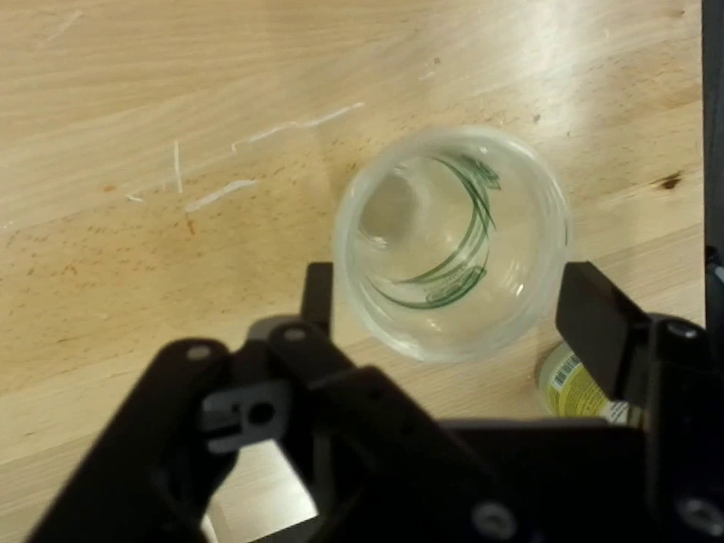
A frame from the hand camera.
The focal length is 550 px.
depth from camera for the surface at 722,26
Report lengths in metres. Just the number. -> 1.294
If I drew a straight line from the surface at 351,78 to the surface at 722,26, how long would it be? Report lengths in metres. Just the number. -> 1.374
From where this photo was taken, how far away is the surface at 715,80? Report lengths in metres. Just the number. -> 1.327
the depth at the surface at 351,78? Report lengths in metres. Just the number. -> 0.311
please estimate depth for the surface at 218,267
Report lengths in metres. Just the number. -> 0.322
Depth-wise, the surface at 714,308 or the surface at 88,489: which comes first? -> surface at 88,489
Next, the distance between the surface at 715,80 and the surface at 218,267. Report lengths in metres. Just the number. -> 1.439
